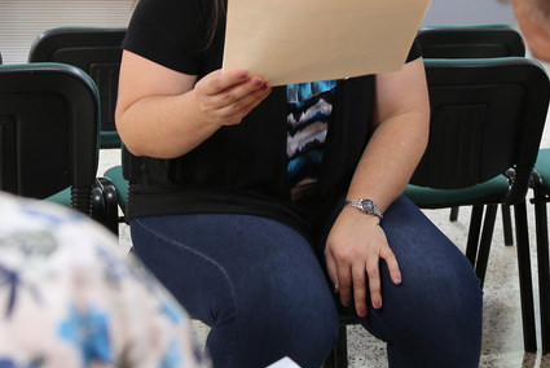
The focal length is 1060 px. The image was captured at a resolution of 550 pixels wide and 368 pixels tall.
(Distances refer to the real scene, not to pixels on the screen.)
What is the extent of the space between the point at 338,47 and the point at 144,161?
545 mm

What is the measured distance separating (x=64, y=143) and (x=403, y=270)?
752mm

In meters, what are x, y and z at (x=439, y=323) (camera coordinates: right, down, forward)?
(0.29, 0.25, 1.91)

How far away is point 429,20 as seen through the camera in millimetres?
7321

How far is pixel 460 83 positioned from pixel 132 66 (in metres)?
0.84

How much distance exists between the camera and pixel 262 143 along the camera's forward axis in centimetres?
201

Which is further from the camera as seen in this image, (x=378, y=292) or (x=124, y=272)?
(x=378, y=292)

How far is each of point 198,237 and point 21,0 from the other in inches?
199

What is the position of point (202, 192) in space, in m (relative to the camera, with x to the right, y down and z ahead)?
(-0.14, 0.02, 2.01)

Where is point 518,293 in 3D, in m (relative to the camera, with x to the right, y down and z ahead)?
(0.78, 0.35, 3.42)

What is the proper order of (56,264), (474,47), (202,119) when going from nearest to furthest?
(56,264) < (202,119) < (474,47)

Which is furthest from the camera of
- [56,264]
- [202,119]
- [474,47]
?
[474,47]

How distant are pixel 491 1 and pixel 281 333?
608 cm

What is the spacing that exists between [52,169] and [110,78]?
33.1 inches

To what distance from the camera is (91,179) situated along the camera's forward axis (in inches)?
88.7

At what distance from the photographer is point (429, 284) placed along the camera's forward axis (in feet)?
6.32

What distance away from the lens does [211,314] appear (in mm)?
1879

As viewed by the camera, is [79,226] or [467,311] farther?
[467,311]

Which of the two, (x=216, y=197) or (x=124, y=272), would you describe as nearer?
(x=124, y=272)

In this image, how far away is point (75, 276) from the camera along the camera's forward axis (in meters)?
0.55

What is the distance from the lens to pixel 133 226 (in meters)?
2.05

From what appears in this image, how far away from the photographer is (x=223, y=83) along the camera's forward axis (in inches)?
69.6

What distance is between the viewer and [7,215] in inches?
22.0
